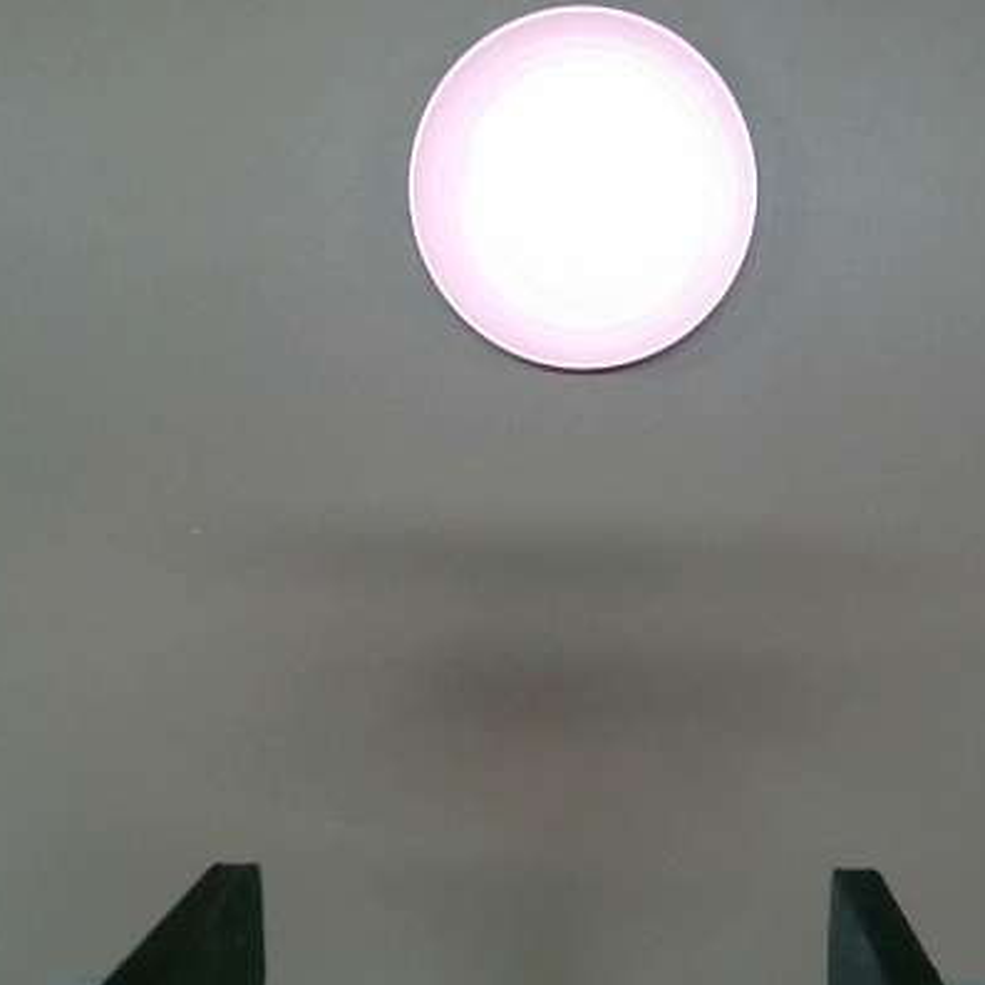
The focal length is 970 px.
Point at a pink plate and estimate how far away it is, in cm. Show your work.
Location: (584, 172)
Edges: (583, 8), (583, 368)
Size in the image = 368 - 8 = 360 px
Actual size ≈ 19.8 cm
Distance = focal length * actual size / size in the image = 970 * 19.8 / 360 = 53.4 cm
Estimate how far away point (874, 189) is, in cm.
56.2
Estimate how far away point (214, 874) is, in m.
0.143
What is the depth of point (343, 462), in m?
0.600
